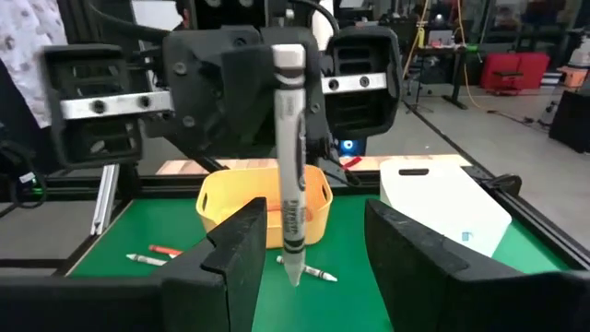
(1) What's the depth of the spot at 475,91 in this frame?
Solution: 4.52 m.
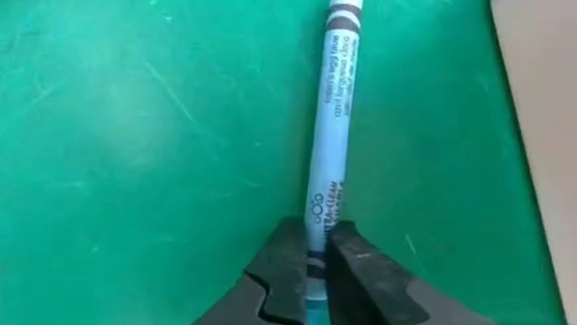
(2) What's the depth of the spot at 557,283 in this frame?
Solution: 0.12 m.
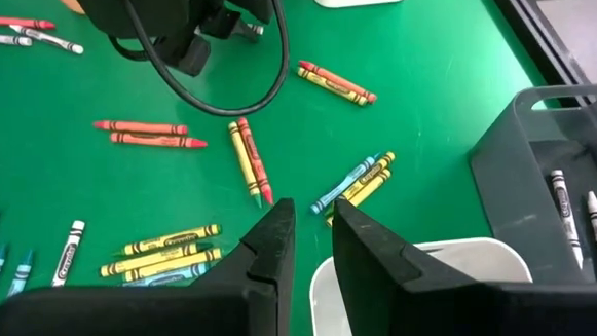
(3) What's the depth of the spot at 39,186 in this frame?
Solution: 0.29 m.
